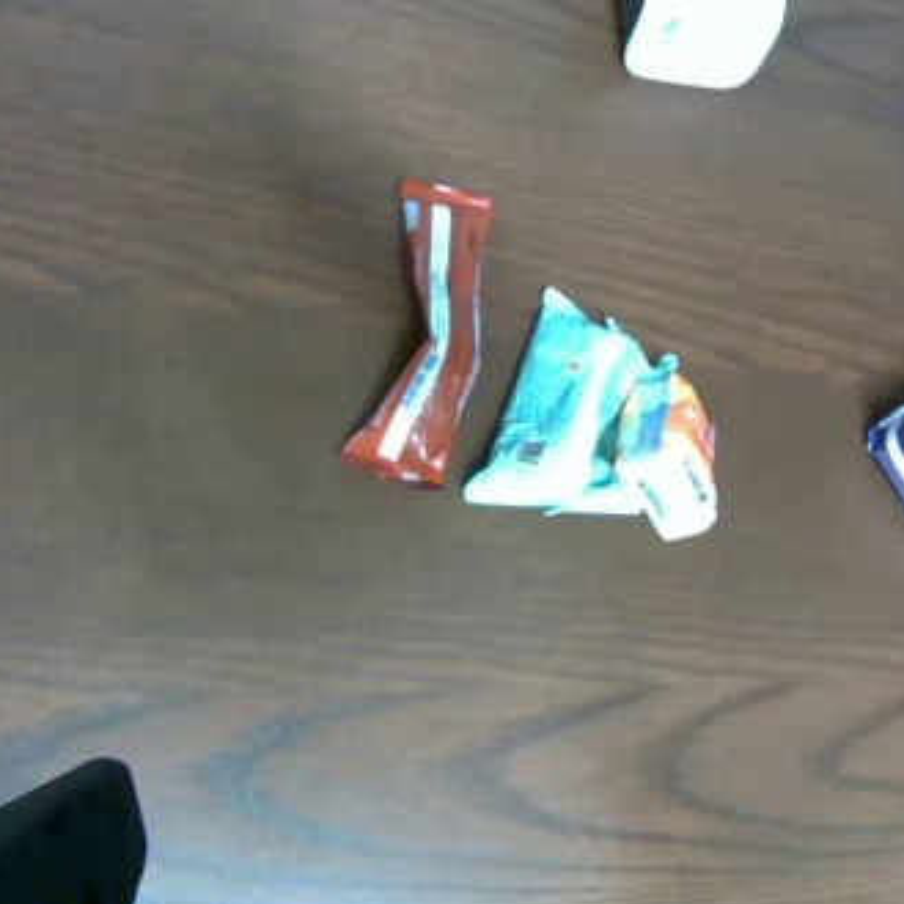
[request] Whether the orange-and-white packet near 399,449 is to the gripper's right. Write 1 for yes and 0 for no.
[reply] 0
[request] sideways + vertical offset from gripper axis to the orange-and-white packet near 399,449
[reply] Left by 80 mm, then down by 95 mm
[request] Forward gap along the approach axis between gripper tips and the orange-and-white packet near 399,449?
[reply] About 321 mm
